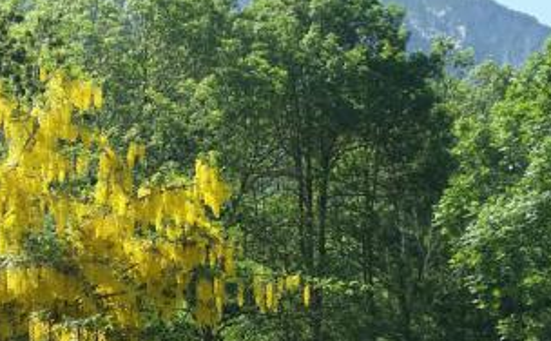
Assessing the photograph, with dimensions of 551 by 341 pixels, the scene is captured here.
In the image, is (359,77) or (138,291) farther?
(359,77)

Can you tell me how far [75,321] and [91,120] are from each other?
20405mm

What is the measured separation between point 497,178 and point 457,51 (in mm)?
29151

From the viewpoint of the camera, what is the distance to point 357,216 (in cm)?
5154

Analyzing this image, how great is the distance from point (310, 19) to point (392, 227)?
1127 centimetres

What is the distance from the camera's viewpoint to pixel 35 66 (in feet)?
89.5

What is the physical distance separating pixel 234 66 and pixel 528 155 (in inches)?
627

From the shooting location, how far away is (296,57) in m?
43.6

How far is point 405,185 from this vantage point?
49.9 metres

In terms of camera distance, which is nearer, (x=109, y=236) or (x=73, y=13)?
(x=109, y=236)

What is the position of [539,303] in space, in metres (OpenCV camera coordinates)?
(6.25, 3.16, 27.66)

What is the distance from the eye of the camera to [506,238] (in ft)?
88.7

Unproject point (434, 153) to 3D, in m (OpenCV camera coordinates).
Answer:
(6.59, -0.70, 48.86)

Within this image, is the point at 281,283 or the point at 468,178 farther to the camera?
the point at 468,178

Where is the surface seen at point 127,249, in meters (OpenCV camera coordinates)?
(-1.69, 0.90, 13.35)

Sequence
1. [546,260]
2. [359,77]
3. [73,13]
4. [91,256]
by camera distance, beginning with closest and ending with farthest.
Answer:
1. [91,256]
2. [546,260]
3. [73,13]
4. [359,77]

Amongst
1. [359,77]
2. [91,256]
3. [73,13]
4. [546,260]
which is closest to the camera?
[91,256]

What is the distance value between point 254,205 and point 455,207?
16435 millimetres

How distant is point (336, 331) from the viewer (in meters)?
45.4

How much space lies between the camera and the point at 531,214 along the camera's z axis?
26466 mm

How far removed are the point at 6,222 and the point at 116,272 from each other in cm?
136

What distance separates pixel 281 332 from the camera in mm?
46157

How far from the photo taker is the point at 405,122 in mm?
47205
